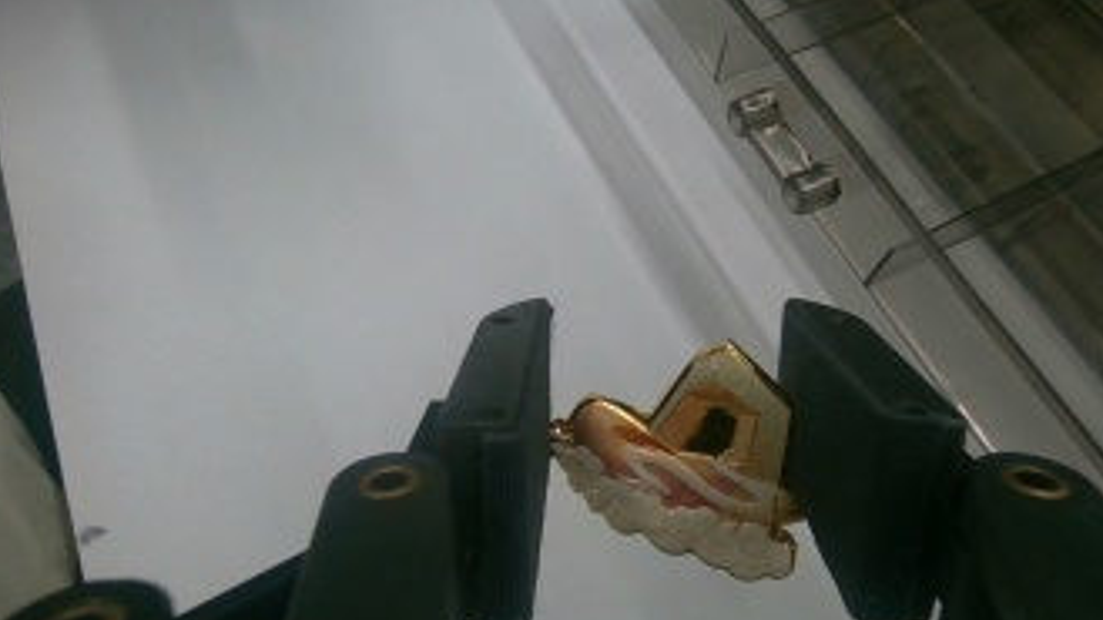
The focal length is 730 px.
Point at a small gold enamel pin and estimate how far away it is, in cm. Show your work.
Pixel: (672, 470)
Edge pixels: (607, 519), (787, 445)
Apparent size = √((787 - 607)² + (519 - 445)²) = 195 px
True size ≈ 2.3 cm
Distance from the camera = focal length · true size / apparent size = 730 · 2.3 / 195 = 8.6 cm
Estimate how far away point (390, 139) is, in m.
0.226
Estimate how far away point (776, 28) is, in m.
0.262
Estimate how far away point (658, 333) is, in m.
0.203
